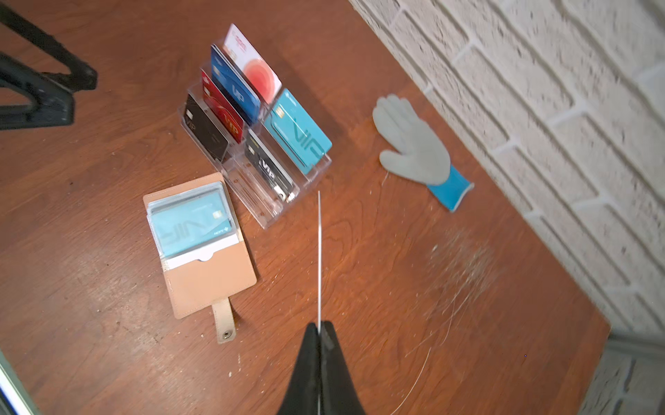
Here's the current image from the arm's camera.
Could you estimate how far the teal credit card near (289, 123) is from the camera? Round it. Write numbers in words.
twenty-nine centimetres

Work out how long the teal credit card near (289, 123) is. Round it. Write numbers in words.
nine centimetres

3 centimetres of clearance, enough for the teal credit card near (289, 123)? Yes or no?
no

